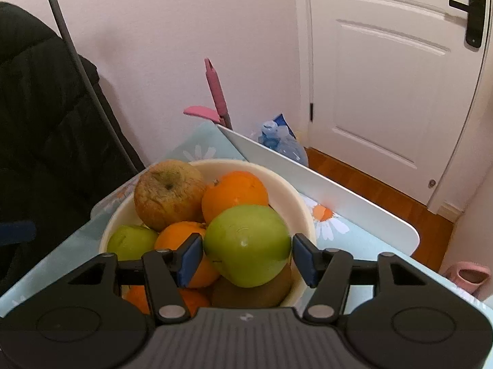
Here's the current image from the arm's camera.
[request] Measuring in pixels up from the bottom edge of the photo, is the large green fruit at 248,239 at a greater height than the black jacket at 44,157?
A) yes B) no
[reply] B
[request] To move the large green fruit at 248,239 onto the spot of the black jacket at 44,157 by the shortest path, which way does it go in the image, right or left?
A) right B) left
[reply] B
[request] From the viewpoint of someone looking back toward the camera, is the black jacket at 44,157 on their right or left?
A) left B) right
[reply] B
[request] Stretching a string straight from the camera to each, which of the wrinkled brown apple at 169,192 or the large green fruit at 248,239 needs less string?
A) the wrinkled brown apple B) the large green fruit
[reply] B
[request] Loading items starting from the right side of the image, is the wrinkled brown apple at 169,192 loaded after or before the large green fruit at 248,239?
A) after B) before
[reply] A
